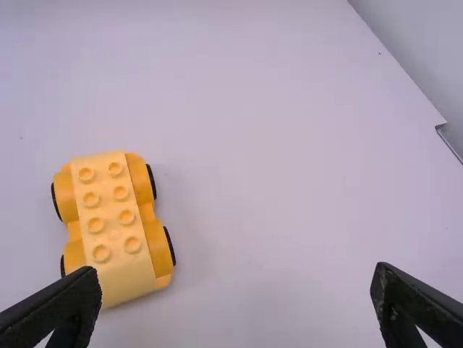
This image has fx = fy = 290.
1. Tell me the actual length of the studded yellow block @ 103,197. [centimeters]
8.7 centimeters.
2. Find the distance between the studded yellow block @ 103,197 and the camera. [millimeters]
161 millimeters.
